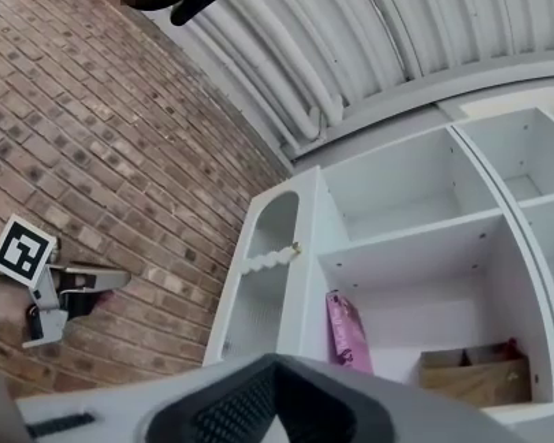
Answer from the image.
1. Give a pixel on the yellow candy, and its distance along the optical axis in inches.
I don't see the yellow candy anywhere in the frame.
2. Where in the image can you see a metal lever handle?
I can't find the metal lever handle in this picture.
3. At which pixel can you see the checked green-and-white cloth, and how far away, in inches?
This photo doesn't show any checked green-and-white cloth.
4. Which object, the surface at (287, 155) or the door at pixel (260, 267), has more distance to the camera?
The surface at (287, 155).
5. what depth is the surface at (283, 280) at
23.0 inches.
6. If I'm looking through this camera, how far away is the surface at (208, 108)?
37.3 inches.
